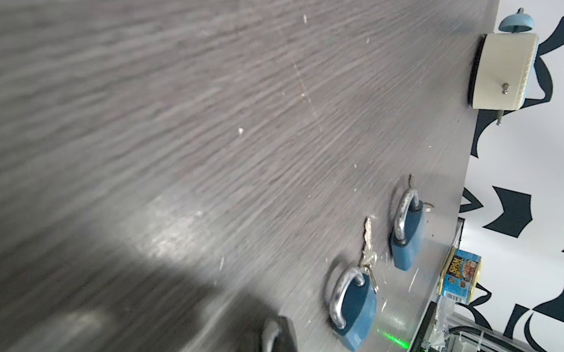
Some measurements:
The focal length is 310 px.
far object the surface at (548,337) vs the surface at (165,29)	The surface at (548,337)
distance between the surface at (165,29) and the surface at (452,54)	0.297 meters
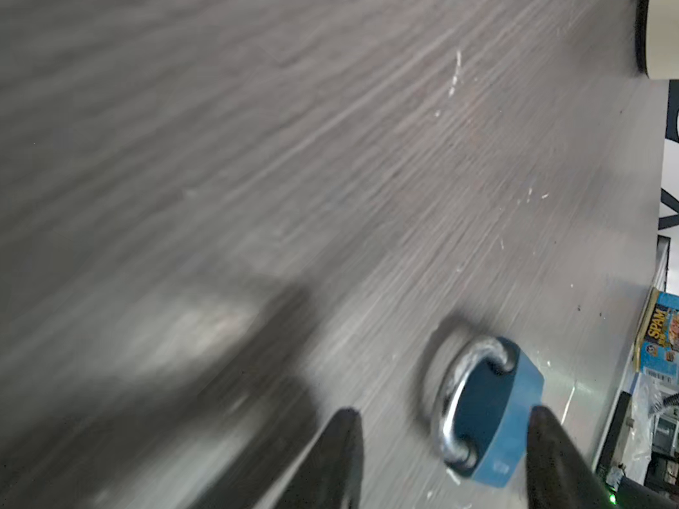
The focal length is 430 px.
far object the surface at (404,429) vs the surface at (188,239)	The surface at (404,429)
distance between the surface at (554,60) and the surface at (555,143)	0.034 meters
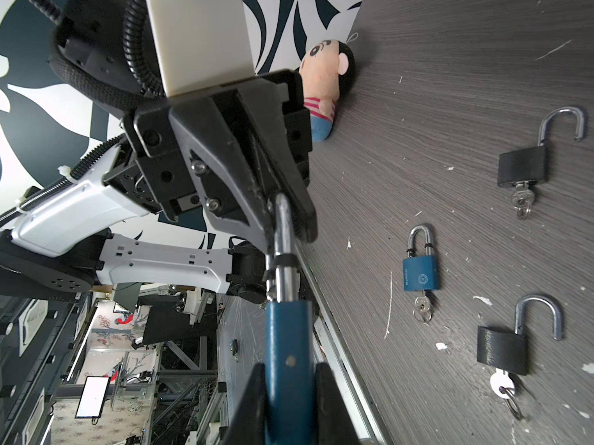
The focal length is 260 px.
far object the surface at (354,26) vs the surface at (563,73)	The surface at (354,26)
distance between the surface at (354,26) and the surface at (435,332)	0.575 meters
